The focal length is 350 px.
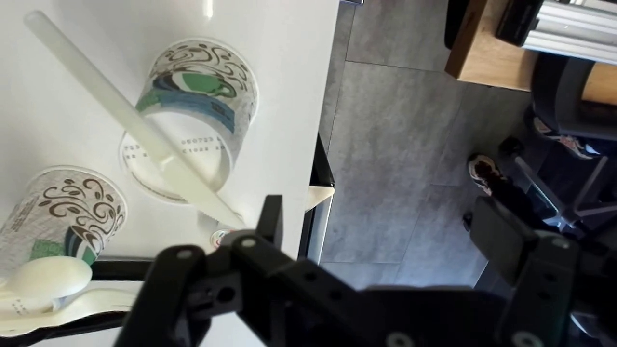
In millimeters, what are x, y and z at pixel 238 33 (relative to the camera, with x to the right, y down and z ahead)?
(-56, -110, 275)

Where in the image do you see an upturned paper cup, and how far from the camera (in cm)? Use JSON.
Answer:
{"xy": [203, 86], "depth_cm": 21.5}

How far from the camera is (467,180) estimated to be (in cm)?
157.2

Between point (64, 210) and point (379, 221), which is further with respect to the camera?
point (379, 221)

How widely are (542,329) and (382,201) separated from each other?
153.3cm

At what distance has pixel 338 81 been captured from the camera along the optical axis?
1251mm

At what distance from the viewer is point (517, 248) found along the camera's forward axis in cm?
12.6

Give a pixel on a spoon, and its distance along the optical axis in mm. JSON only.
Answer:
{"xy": [50, 277], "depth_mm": 221}

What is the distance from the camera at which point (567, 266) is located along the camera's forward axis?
0.319 ft

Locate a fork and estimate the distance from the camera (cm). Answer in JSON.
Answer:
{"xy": [72, 311], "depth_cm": 25.0}

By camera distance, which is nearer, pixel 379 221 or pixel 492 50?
pixel 492 50

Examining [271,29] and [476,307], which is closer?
[476,307]

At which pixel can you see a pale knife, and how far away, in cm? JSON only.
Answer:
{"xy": [113, 106], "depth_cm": 17.2}

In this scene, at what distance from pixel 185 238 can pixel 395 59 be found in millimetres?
1072

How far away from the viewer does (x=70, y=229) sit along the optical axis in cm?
27.3

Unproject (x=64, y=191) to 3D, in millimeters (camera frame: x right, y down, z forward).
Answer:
(-203, 14, 292)

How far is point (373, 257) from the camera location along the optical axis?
5.795ft

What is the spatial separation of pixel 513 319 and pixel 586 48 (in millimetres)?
332

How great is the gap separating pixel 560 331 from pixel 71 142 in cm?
35.0

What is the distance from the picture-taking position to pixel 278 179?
1.150 ft

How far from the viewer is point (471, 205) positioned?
1.66m
